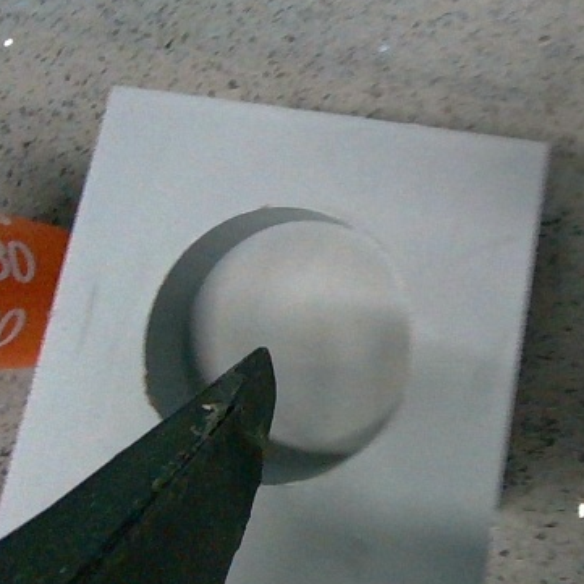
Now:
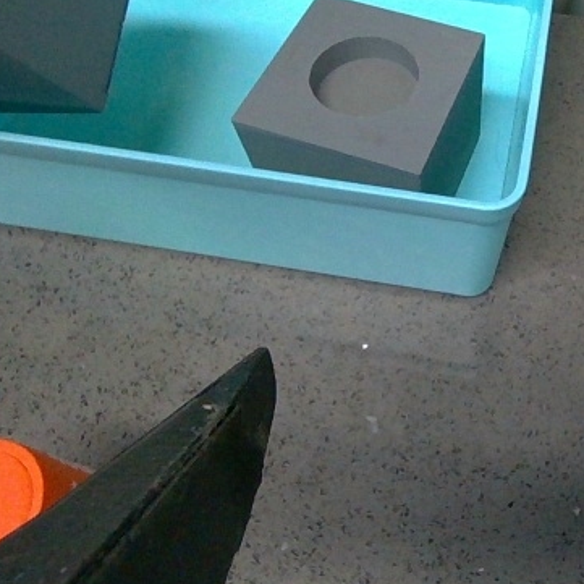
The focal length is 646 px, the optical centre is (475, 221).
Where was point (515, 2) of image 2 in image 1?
out of view
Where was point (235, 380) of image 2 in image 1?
on the gripper
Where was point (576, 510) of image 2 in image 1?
out of view
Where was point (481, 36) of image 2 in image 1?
out of view
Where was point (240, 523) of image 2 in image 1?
on the gripper
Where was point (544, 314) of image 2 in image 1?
out of view
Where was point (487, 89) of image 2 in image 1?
out of view
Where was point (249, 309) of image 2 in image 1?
out of view
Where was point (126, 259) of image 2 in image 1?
out of view
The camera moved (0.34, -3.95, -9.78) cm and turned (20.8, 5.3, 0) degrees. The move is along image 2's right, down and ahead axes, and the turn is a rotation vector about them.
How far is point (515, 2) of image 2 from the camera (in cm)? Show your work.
Same point in image 1: out of view, so can't triangulate
Depth: about 43.8 cm
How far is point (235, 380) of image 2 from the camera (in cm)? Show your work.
Same point in image 1: it moves with the camera, so can't triangulate
Depth: about 8.8 cm
